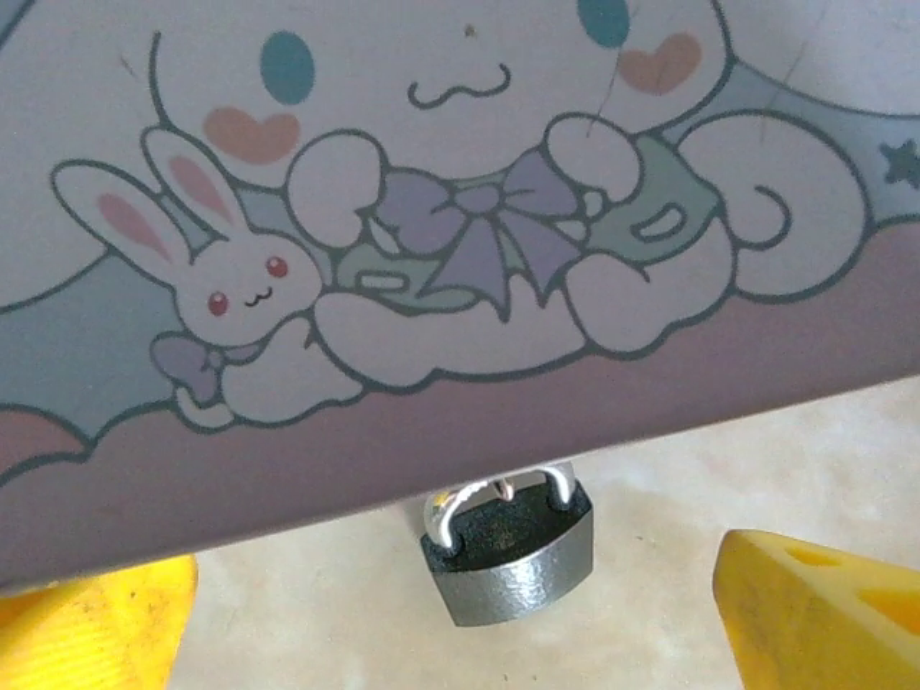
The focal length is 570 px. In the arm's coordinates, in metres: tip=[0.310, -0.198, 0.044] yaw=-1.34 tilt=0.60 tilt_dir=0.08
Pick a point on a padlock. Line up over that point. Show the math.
Padlock: at (506, 554)
Where the gripper would land: (448, 540)
Error right in the image ≈ 0.011 m
Error up in the image ≈ -0.003 m
Image right, in the arm's axes = (cos(yaw), sin(yaw)) = (cos(-1.34), sin(-1.34)) = (0.229, -0.973)
Image up, in the arm's axes = (-sin(yaw), cos(yaw)) = (0.973, 0.229)
Move = error right · image right + error up · image up = 0.011 · (0.229, -0.973) + (-0.003) · (0.973, 0.229) = (0.000, -0.011) m
Target = tip + move = (0.310, -0.198) + (0.000, -0.011) = (0.310, -0.209) m
Distance to move = √(0.000² + (-0.011)²) = 0.011 m
Lined up already (within 0.02 m)? 0.011 < 0.02, so yes
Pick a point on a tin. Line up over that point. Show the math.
Tin: at (431, 216)
Where the gripper would land: (448, 540)
Error right in the image ≈ -0.007 m
Error up in the image ≈ 0.042 m
Image right, in the arm's axes = (cos(yaw), sin(yaw)) = (cos(-1.34), sin(-1.34)) = (0.229, -0.973)
Image up, in the arm's axes = (-sin(yaw), cos(yaw)) = (0.973, 0.229)
Move = error right · image right + error up · image up = -0.007 · (0.229, -0.973) + 0.042 · (0.973, 0.229) = (0.039, 0.016) m
Target = tip + move = (0.310, -0.198) + (0.039, 0.016) = (0.349, -0.182) m
Distance to move = √(0.039² + 0.016²) = 0.042 m
Lined up already (within 0.02 m)? 0.042 ≥ 0.02, so no
